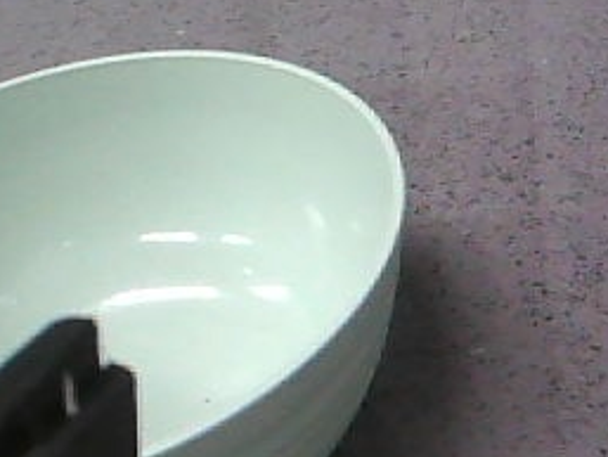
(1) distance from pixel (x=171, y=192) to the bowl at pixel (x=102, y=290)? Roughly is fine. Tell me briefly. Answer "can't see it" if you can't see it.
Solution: The distance is about 4 cm.
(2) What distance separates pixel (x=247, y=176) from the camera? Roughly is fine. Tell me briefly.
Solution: It's roughly 44 cm from the lens.
